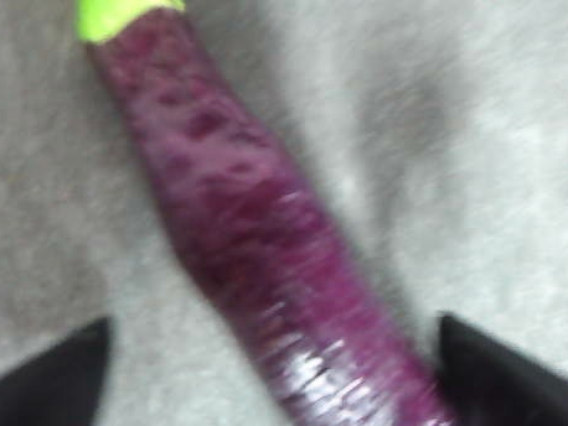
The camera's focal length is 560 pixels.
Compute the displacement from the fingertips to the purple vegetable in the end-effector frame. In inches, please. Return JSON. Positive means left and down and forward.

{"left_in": 0.2, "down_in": -1.0, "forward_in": -0.2}

